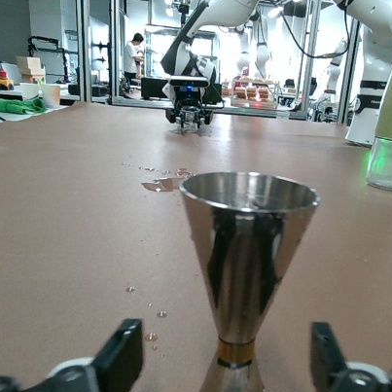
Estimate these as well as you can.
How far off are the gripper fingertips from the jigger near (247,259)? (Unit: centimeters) 7.0 cm
